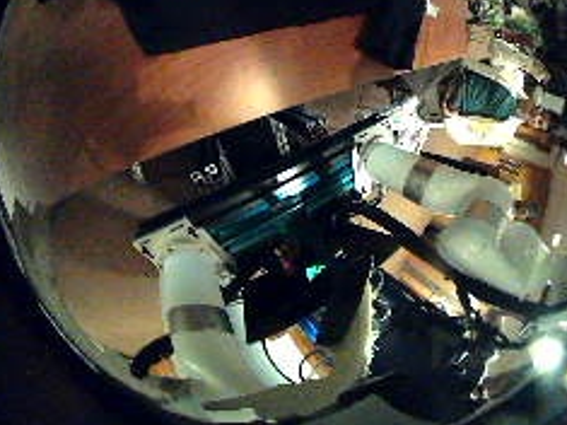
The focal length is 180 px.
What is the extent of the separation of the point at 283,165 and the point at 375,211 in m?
0.181

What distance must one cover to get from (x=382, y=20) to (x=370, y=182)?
36.6 cm

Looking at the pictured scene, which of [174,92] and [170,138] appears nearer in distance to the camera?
[174,92]

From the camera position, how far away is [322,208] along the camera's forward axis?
42.8cm

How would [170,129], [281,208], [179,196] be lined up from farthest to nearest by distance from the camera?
[179,196] → [281,208] → [170,129]

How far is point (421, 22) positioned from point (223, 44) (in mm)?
370

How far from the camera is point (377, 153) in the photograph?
0.341m

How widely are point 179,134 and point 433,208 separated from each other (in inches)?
15.69

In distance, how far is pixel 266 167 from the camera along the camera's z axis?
336mm

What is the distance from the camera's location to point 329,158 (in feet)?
1.153

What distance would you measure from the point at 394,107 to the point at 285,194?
2.110 feet

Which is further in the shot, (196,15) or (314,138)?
(314,138)

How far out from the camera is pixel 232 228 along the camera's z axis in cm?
35.8

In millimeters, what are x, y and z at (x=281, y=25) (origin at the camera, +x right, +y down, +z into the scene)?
(-13, -194, 126)

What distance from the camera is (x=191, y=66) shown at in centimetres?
13.5

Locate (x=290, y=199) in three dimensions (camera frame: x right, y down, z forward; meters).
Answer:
(0.014, -0.026, 0.371)

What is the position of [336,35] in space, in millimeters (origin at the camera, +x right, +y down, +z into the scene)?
(63, -221, 150)

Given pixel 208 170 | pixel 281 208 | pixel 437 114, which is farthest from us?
pixel 437 114

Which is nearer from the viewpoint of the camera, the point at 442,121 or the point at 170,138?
the point at 170,138

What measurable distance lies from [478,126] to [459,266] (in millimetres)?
974

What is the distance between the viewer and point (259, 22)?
12.0cm

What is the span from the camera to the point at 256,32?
5.01 inches

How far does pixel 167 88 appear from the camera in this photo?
0.141m
